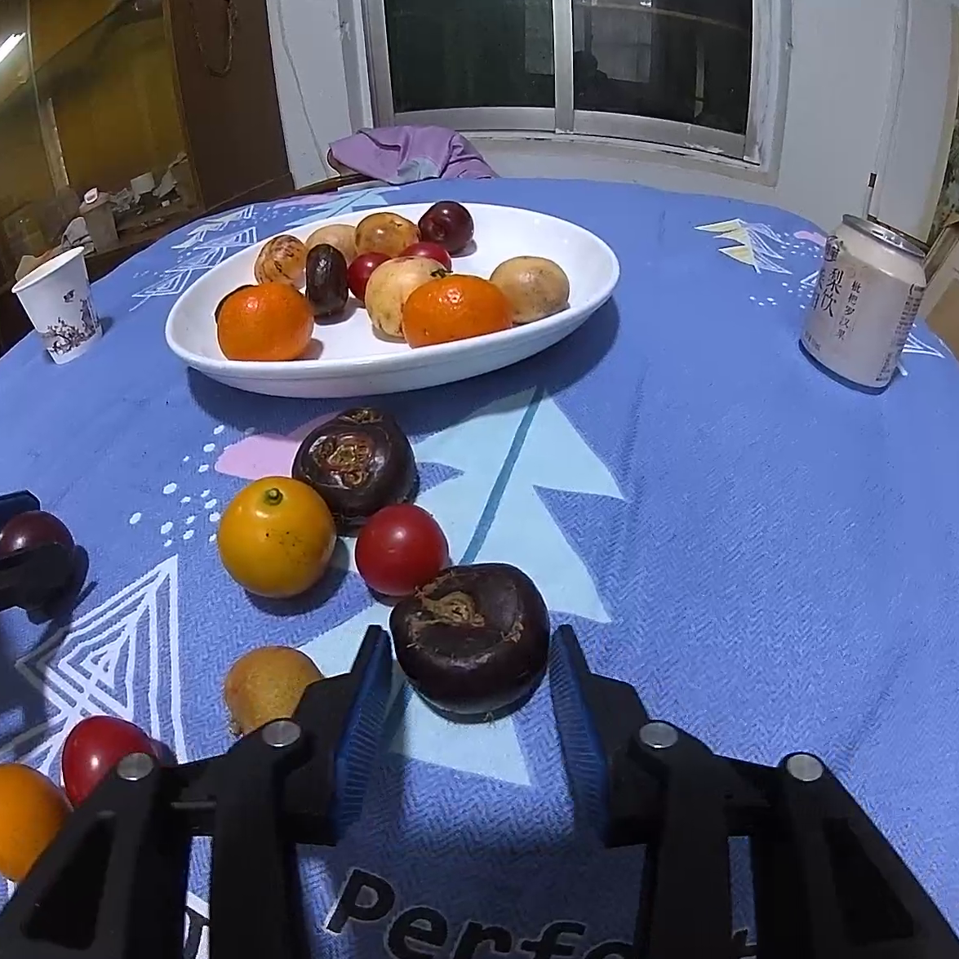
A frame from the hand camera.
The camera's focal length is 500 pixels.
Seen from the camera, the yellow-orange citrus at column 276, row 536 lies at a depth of 0.131 metres.
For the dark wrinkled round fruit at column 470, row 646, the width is 0.039 metres.
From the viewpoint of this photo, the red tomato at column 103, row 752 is 0.090 metres away.
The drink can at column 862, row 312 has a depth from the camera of 0.190 metres.
